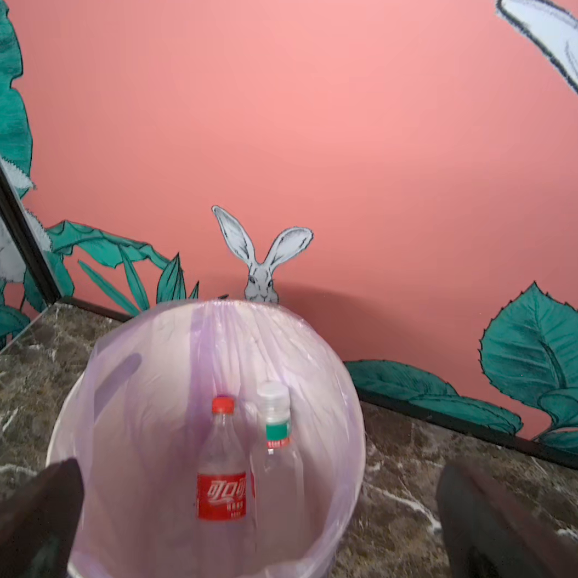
Query: Still short of the red-capped bottle at (222, 479) after the jaws advance 5 in straight ahead? True or false?
Result: true
Query: Should the TCP slide left or right to align with the red-capped bottle at (222, 479)? Reply in plain English.
Result: Relative to the end effector, the red-capped bottle at (222, 479) falls on the left.
